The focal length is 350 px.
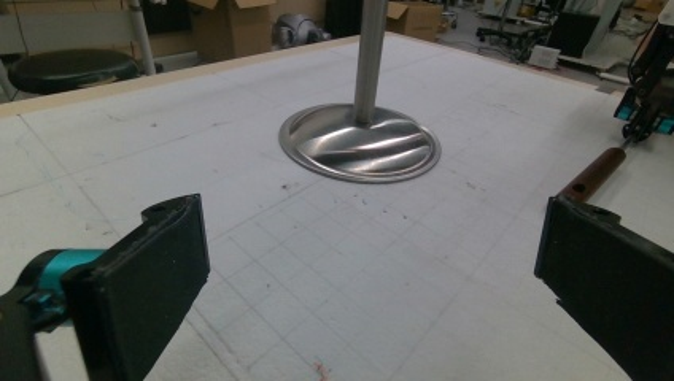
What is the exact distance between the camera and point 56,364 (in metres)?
0.138

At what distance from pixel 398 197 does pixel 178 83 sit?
0.317 m

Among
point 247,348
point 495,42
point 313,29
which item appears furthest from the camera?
point 495,42

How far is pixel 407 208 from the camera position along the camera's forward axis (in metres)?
0.253

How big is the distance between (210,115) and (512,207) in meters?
0.295

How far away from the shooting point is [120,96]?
374 mm

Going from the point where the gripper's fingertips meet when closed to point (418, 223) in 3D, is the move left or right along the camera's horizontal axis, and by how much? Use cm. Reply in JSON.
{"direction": "right", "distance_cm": 4.7}

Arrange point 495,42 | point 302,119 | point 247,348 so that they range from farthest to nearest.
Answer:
1. point 495,42
2. point 302,119
3. point 247,348

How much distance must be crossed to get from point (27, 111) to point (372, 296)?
1.219 ft

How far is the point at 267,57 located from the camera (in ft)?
1.780

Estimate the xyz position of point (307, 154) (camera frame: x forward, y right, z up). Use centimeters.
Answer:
(29.4, -2.5, 3.1)

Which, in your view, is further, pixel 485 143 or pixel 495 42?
pixel 495 42

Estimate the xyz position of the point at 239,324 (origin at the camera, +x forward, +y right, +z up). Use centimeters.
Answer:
(16.5, -4.7, -6.4)

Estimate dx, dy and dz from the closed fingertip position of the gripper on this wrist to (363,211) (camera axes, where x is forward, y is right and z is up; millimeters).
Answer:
(132, 9, -8)

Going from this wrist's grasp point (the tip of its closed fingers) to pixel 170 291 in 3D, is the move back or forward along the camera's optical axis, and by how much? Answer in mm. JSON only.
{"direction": "back", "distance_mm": 37}

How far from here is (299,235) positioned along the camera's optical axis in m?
0.219

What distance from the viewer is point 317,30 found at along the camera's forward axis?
2157 millimetres

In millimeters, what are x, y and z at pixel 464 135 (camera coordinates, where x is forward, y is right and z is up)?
(372, 138, 59)

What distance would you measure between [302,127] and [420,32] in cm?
248.7

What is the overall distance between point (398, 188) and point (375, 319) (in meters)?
0.125

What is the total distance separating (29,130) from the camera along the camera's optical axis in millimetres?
300

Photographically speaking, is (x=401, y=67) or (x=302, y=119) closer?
(x=302, y=119)

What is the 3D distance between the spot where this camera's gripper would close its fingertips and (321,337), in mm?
81

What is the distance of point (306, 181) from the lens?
0.270 meters

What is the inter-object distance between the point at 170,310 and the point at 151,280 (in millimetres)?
12

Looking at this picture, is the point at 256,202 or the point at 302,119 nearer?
the point at 256,202

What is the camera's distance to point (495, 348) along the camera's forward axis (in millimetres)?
166
